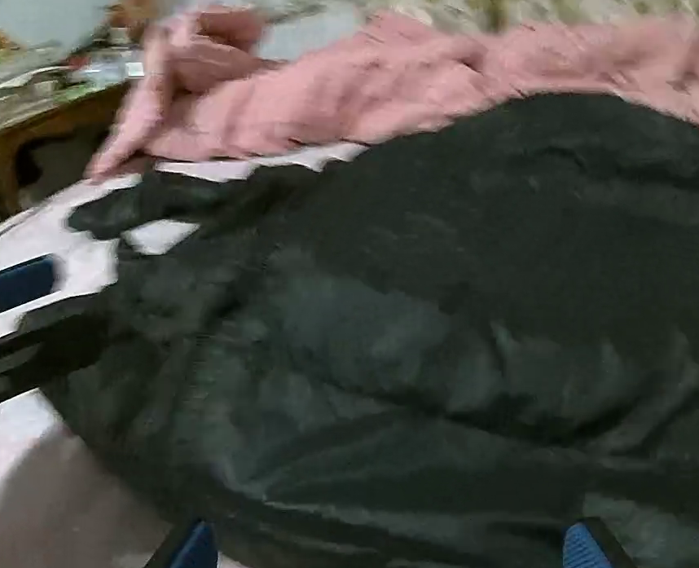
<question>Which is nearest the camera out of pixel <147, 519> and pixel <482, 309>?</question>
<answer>pixel <147, 519></answer>
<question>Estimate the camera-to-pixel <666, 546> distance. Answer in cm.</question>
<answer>11.7 centimetres</answer>
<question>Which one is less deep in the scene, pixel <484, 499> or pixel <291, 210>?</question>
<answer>pixel <484, 499></answer>
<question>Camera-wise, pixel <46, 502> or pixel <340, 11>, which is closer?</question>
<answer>pixel <46, 502></answer>
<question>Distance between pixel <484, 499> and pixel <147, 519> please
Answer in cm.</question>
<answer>14.7 centimetres</answer>
